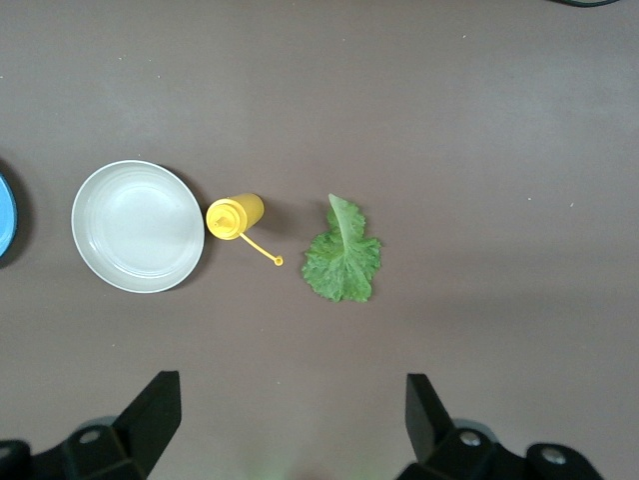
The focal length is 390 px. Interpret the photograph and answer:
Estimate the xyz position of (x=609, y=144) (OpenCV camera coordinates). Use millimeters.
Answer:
(415, -140, 552)

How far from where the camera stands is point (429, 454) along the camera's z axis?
0.112 metres

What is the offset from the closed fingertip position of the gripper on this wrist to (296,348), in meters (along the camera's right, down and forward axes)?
(-0.031, 0.113, 0.462)

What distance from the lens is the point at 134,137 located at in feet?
1.853

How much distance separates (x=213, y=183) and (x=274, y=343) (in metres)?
0.269

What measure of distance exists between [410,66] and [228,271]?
0.402 meters

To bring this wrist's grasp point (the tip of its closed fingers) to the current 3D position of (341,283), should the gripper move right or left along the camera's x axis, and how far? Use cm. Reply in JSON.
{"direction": "right", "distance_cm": 4.1}

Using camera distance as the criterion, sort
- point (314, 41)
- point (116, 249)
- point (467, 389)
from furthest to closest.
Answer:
point (467, 389), point (116, 249), point (314, 41)

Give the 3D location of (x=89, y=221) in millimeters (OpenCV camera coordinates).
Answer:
(-350, -30, 578)

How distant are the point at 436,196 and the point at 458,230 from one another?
0.062 metres

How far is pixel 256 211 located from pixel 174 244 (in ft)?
0.527

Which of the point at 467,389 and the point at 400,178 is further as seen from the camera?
the point at 467,389

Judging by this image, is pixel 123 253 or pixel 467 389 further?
pixel 467 389

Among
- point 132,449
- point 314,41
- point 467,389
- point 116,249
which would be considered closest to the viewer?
point 132,449

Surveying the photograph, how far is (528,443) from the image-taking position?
0.650 metres

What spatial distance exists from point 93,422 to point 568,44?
948mm

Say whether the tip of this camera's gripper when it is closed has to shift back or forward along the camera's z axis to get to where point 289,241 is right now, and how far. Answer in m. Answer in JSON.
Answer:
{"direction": "forward", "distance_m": 0.427}

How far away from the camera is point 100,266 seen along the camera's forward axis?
58.7 centimetres

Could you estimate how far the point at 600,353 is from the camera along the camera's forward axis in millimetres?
615

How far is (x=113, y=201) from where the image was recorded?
22.73 inches

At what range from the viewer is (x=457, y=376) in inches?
24.74

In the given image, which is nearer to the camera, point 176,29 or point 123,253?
point 176,29

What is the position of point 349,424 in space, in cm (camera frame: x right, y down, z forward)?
(4.7, 30.9, 65.1)

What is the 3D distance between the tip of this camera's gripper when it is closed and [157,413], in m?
0.057

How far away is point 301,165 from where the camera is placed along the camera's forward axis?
1.862 feet

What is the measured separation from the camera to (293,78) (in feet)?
1.784

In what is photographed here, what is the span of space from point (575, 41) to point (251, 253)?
548mm
